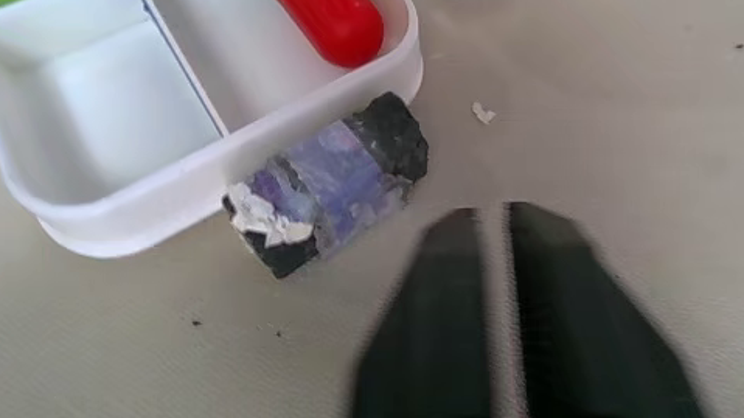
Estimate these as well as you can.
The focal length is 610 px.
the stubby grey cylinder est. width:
0.021 metres.
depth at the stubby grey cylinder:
0.107 metres.
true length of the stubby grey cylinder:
0.037 metres.
